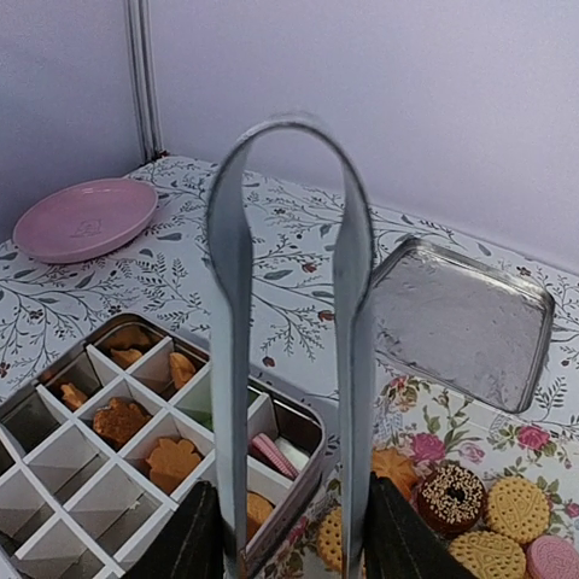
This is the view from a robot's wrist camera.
How far is it from the fingertips to the round golden cookie at (518, 506)? Roughly is fine. -> 21 centimetres.
